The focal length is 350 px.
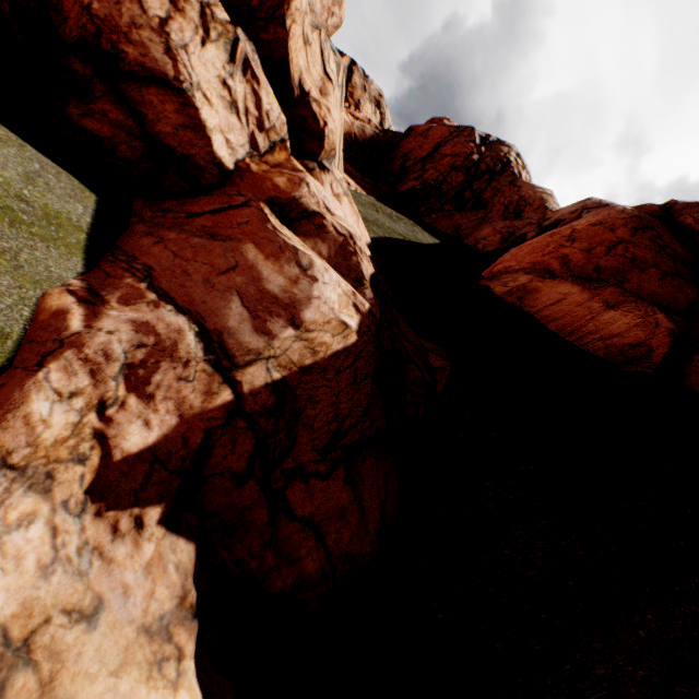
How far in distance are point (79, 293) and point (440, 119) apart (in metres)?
40.8

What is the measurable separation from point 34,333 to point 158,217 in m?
4.17

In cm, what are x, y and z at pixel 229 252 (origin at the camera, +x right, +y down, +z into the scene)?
(-247, -199, 721)

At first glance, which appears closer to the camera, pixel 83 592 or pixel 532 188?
pixel 83 592

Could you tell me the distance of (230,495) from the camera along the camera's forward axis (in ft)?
18.2

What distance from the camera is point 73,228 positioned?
6.78 meters

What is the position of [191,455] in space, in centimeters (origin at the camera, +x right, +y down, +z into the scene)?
(-239, 161, 529)

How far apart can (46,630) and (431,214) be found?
30.4 metres

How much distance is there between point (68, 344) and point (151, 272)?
2.11 m

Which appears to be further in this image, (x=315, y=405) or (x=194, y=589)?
(x=315, y=405)

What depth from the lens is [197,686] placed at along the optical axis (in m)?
4.00

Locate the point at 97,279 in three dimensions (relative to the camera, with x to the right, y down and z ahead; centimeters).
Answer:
(-456, -128, 633)

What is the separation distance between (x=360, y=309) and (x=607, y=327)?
35.3 feet

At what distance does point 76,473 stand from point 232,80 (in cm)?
978

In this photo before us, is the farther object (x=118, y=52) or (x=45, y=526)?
(x=118, y=52)

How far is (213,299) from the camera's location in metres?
6.45

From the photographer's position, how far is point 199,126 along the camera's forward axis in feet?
26.7

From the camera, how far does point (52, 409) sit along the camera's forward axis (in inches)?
174

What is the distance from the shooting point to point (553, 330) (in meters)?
14.1

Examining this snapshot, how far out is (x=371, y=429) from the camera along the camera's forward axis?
783 cm

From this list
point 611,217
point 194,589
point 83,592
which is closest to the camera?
point 83,592

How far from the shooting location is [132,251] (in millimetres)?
7043

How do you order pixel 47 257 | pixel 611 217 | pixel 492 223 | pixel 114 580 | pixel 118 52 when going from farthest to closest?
pixel 492 223
pixel 611 217
pixel 118 52
pixel 47 257
pixel 114 580
